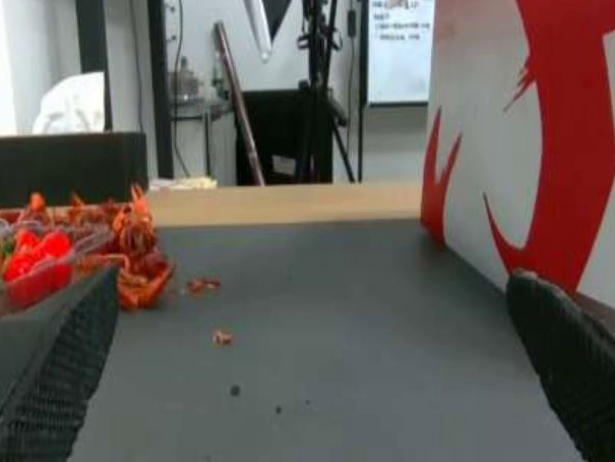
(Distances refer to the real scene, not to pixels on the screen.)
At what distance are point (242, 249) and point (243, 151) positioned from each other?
2302 millimetres

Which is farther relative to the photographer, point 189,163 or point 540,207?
point 189,163

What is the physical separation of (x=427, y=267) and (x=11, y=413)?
0.382 m

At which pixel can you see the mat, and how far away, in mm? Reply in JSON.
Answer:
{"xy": [351, 371], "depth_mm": 276}

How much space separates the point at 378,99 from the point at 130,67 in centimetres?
170.7

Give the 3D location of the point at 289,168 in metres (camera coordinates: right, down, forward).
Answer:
(-0.108, -0.261, 2.808)

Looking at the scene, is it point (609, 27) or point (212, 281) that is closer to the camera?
point (609, 27)

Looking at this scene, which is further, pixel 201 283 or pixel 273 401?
pixel 201 283

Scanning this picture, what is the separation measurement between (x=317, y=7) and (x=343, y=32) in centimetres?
55.2

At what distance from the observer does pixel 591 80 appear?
0.268m

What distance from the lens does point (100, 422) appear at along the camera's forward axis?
23.5 cm

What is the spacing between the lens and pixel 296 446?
0.218 meters

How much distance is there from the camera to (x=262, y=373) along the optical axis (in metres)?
0.275

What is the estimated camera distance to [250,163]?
2.717 meters

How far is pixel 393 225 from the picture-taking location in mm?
558

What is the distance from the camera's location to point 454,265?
0.426 m

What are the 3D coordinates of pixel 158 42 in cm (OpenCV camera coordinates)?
(-39.8, -37.5, 130.1)

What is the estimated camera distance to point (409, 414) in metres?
0.240
